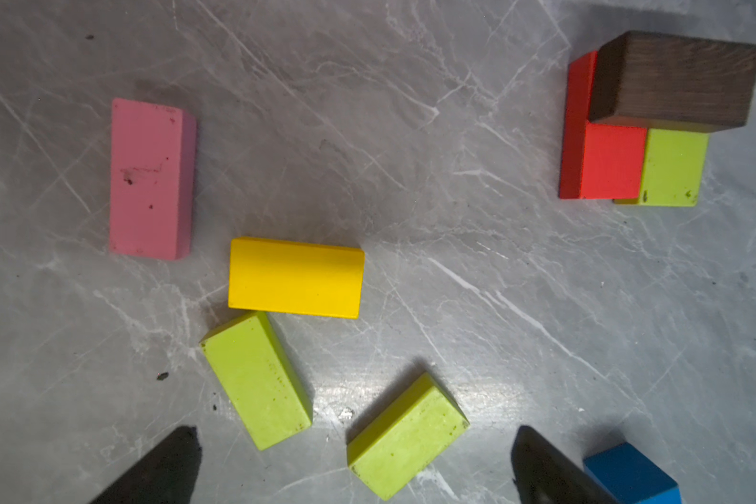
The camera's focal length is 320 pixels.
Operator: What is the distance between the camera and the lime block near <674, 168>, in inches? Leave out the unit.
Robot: 5.9
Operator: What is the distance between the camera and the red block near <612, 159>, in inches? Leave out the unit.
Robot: 5.8
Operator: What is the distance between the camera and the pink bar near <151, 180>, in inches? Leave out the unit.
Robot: 5.4
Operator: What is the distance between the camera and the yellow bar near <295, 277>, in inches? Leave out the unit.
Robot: 5.8
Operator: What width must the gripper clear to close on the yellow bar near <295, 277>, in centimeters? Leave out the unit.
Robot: 3.1
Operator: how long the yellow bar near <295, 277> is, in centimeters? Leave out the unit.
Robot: 6.0
